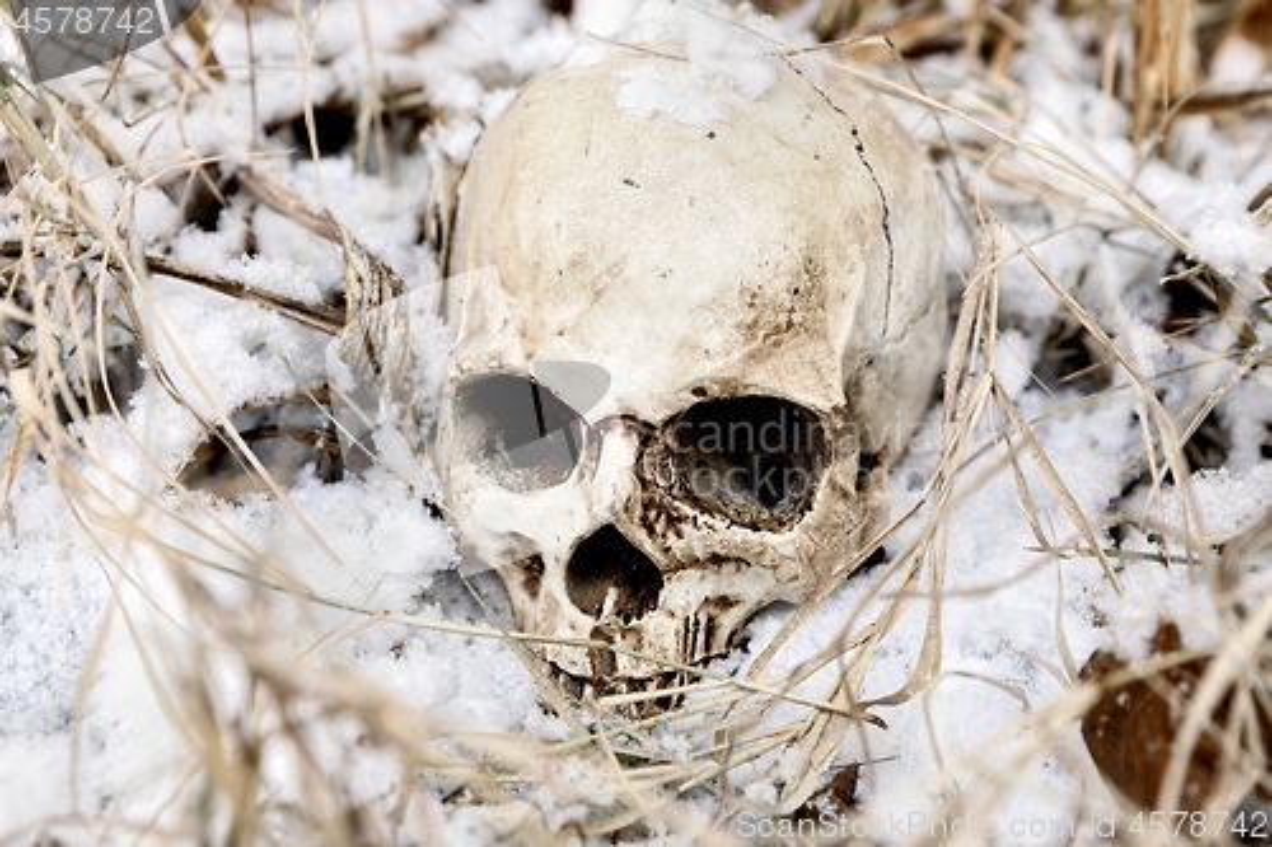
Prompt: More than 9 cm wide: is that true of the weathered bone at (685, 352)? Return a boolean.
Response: true

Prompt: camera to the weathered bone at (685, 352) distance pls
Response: ~16.2 in

